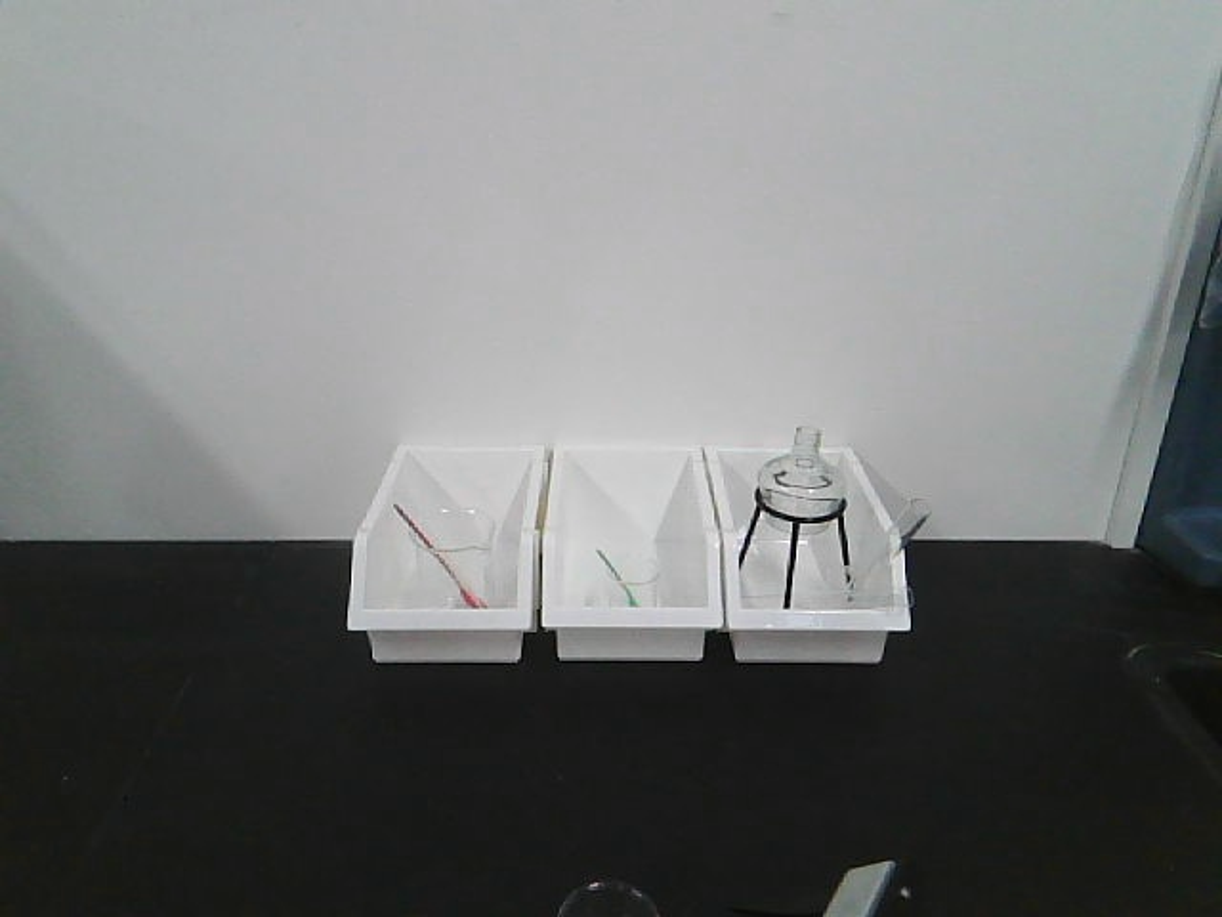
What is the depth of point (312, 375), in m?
0.94
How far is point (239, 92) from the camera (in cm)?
84.2
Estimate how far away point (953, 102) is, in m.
0.85
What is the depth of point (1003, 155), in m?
0.87
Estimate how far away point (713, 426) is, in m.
0.97
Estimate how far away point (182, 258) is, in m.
0.91
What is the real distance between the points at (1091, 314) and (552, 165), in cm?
54.6
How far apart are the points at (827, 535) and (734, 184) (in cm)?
37.4
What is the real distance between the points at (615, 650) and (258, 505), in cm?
44.2
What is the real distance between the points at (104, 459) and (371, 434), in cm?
28.7
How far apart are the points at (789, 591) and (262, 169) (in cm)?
64.1
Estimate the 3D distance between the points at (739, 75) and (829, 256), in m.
0.19
